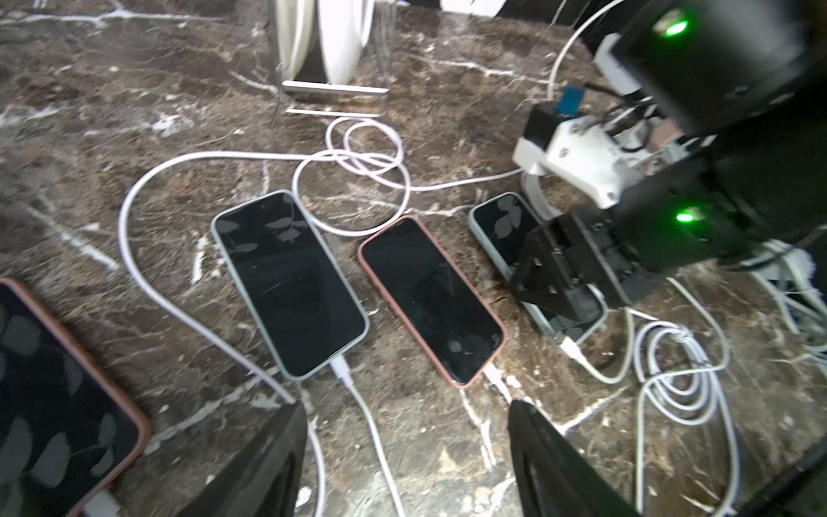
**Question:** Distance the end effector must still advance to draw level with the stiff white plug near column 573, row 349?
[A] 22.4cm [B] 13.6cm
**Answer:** B

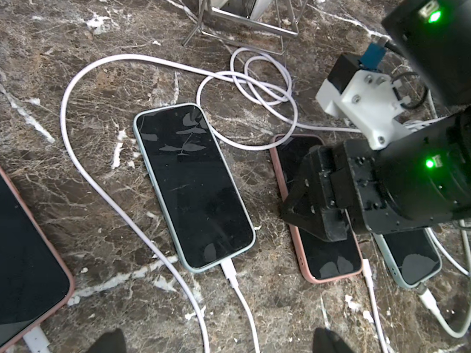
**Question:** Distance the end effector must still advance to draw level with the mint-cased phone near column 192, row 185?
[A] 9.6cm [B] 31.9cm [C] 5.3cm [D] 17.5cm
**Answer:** D

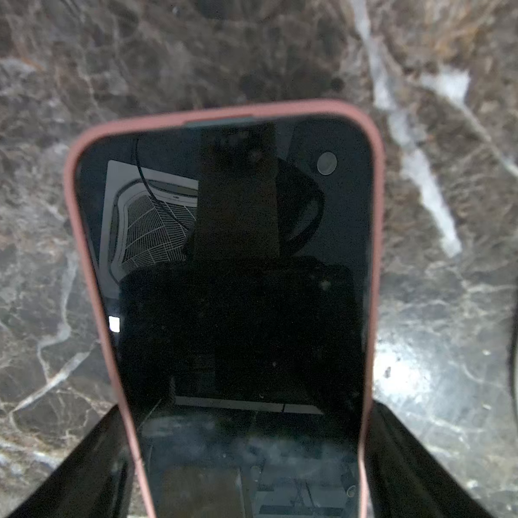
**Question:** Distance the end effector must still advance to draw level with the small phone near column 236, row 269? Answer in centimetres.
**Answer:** 1.1cm

